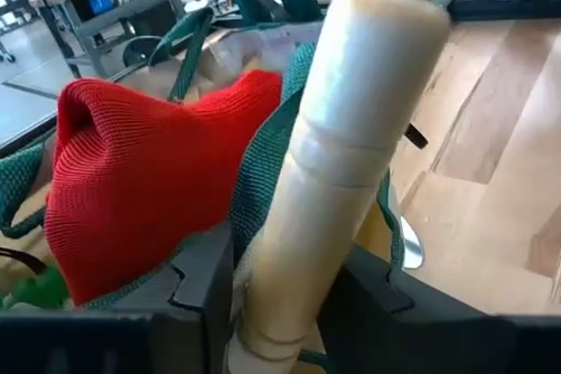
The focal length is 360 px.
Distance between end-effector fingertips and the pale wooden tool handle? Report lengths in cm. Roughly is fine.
Something like 7 cm.
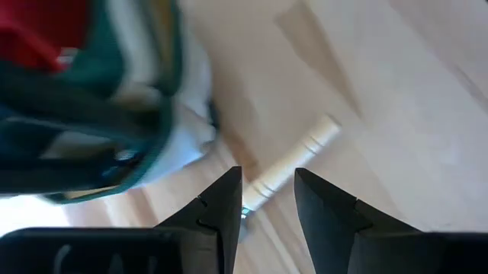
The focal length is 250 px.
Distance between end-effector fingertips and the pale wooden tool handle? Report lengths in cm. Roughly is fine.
Something like 8 cm.
